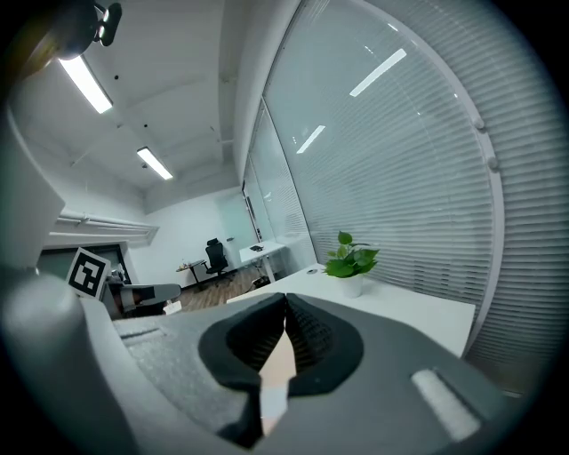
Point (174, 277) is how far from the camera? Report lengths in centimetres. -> about 317.5 cm
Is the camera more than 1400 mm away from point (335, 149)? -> nope
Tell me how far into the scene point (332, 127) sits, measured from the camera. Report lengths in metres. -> about 0.586 m
